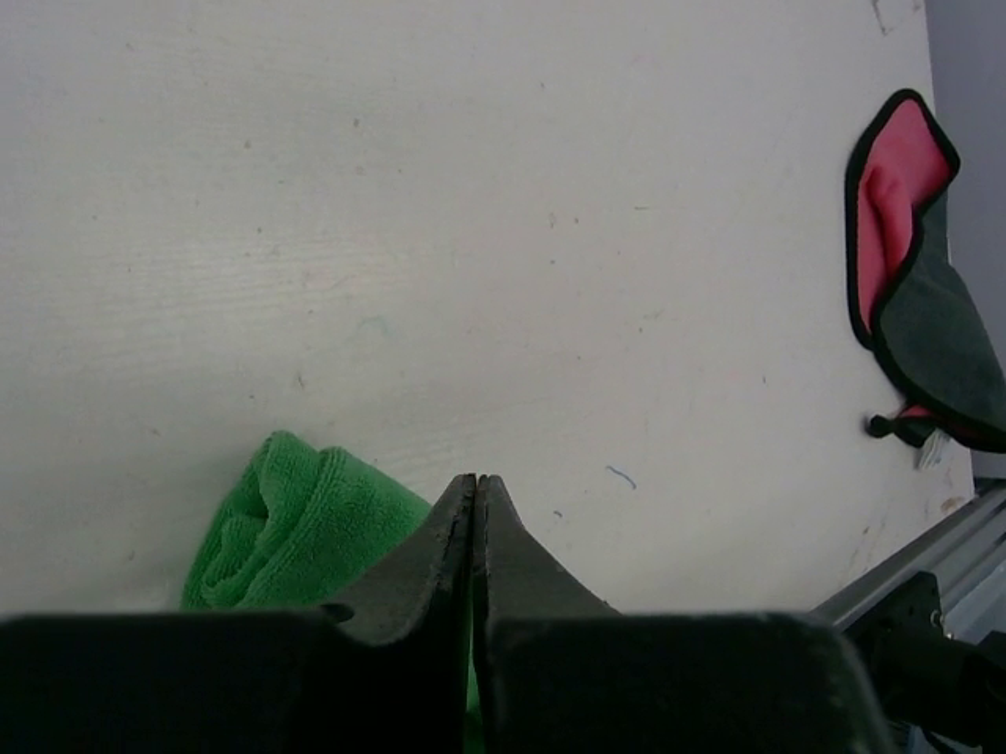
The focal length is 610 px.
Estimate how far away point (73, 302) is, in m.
0.190
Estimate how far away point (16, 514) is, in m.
0.181
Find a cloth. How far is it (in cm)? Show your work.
Pixel: (914, 313)
Edge pixels: (887, 102), (940, 427)
Span in pixels = √((940 - 887)² + (427 - 102)²) = 329 px
Real span ≈ 26.5 cm
Depth = focal length × real span / span in pixels = 610 × 26.5 / 329 = 49.1 cm
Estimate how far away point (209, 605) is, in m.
0.193
